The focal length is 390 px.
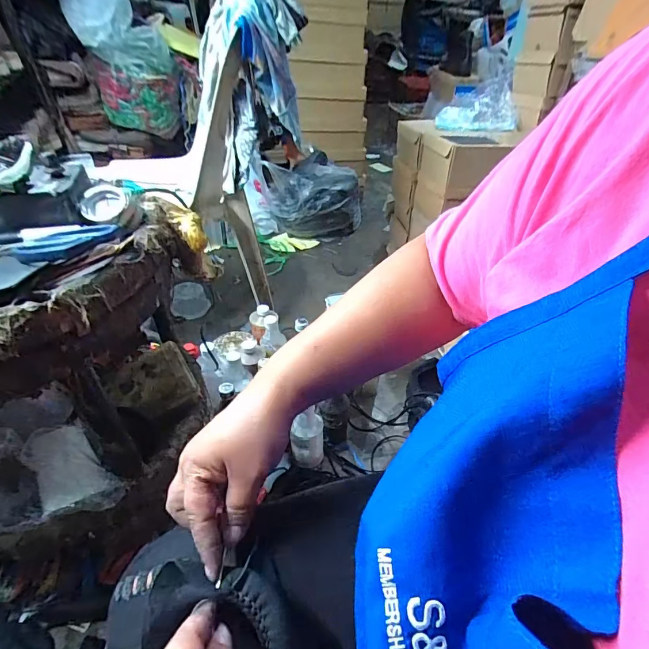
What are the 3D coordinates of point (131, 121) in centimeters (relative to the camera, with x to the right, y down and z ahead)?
(-70.3, -74.0, 161.0)

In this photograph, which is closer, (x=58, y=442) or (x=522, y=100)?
(x=58, y=442)

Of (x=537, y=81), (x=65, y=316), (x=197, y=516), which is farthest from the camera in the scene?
(x=537, y=81)

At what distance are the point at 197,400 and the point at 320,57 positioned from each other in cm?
151.1

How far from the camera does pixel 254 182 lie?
1710 mm

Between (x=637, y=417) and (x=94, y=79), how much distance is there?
1941mm

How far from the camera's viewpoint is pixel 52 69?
147.4 cm

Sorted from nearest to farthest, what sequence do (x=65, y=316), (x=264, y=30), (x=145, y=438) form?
(x=65, y=316)
(x=145, y=438)
(x=264, y=30)

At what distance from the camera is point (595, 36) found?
867mm

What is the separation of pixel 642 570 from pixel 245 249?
3.411ft

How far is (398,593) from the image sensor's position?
161 millimetres

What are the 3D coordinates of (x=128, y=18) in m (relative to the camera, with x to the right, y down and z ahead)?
(-0.648, -1.015, 1.494)

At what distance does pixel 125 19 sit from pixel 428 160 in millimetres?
1160

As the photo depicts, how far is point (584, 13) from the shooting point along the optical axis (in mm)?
897

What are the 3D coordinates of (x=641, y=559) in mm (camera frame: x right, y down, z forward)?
(108, 80, 118)

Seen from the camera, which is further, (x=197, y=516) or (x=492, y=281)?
(x=197, y=516)

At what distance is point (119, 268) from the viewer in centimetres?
40.7

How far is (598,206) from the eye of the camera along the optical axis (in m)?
0.173

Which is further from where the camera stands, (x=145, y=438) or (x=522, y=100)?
(x=522, y=100)

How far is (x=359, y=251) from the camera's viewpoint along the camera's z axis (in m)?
1.583

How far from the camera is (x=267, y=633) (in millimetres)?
249

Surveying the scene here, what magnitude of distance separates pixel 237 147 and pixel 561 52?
2.807 feet

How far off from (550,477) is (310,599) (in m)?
0.236
